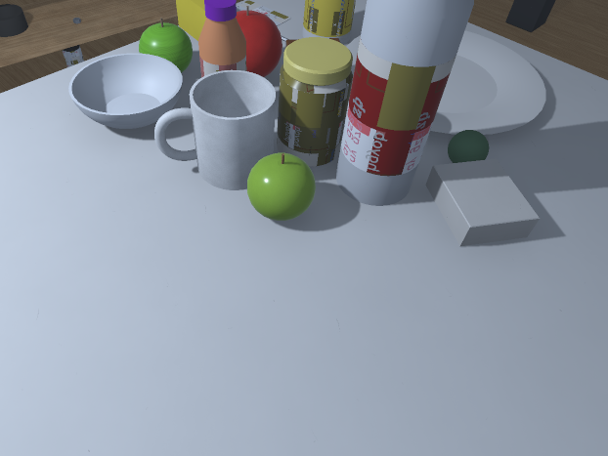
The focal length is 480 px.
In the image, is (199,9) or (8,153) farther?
(199,9)

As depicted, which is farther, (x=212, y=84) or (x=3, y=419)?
(x=212, y=84)

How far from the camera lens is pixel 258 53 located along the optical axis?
0.543m

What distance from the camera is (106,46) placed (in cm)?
234.3

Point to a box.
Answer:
(480,202)

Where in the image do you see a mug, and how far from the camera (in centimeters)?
[226, 137], 41.8 centimeters

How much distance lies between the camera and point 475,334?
386 mm

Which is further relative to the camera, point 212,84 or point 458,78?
point 458,78

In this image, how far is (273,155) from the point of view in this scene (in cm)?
42.4

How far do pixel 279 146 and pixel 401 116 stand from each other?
150 millimetres

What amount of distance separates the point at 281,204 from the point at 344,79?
130 millimetres

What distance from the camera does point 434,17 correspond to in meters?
0.329

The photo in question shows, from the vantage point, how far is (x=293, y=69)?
41.9 cm

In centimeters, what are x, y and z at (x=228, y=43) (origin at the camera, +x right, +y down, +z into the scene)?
(-7.4, -17.9, 45.8)

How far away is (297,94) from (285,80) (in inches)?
0.69

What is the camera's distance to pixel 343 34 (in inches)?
25.80

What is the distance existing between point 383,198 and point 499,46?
0.355m

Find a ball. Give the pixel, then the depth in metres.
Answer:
[467,146], 0.487 metres

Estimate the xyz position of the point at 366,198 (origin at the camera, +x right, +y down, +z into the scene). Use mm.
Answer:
(59, -28, 465)

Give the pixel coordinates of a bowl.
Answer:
(126, 90)

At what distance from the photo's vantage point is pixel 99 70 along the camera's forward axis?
534 millimetres
